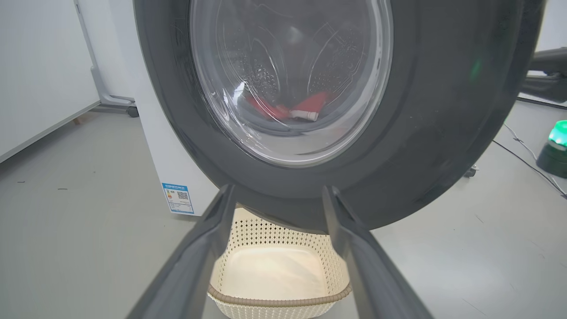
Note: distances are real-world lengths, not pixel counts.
- how far apart pixel (449, 227) and pixel (103, 90)
Round it.
- Approximately 161 cm
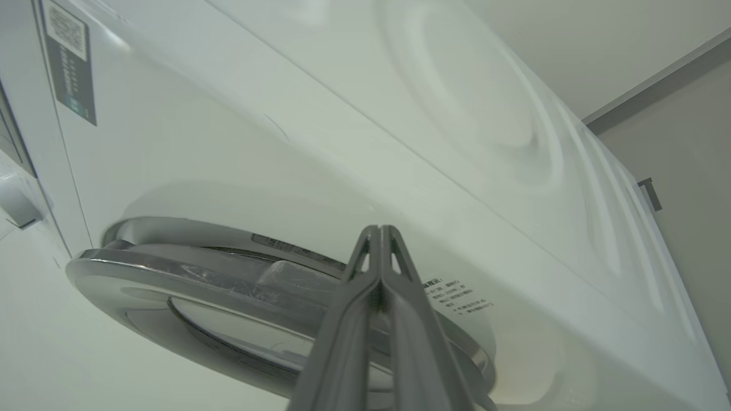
- how far apart pixel (636, 112) and pixel (592, 50)
Round it.
- Approximately 23 cm
